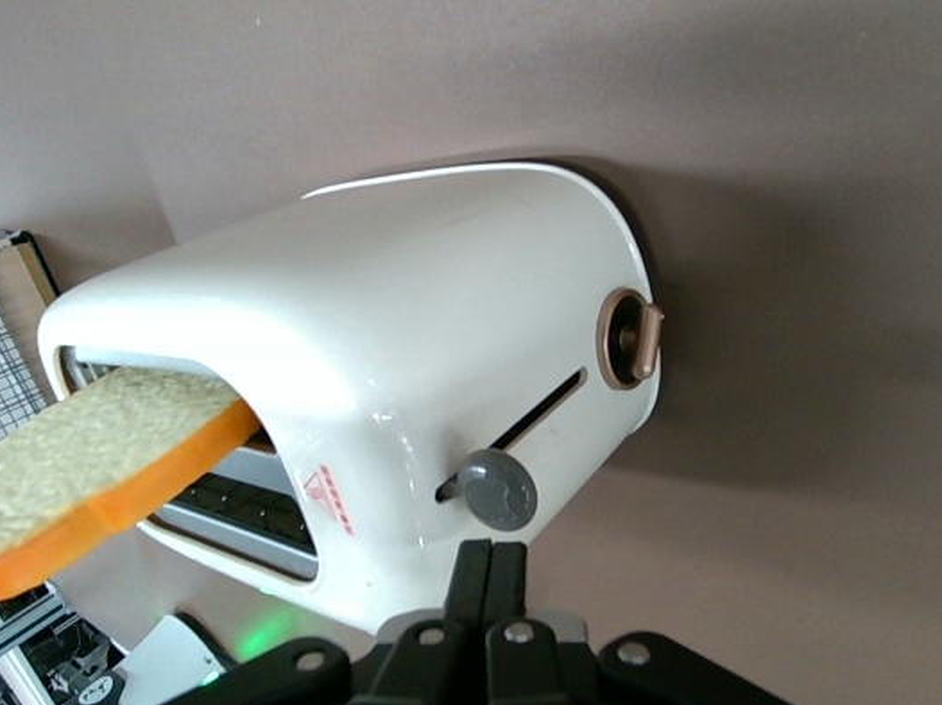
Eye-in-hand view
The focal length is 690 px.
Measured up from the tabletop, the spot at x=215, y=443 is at 16 centimeters.
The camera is 26 centimeters above the tabletop.
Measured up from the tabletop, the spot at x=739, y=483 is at 0 centimeters.
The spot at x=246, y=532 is 16 centimeters above the tabletop.
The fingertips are 17 centimeters off the tabletop.
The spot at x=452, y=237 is 9 centimeters above the tabletop.
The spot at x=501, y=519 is 15 centimeters above the tabletop.
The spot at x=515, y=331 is 10 centimeters above the tabletop.
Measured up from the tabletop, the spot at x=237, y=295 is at 15 centimeters.
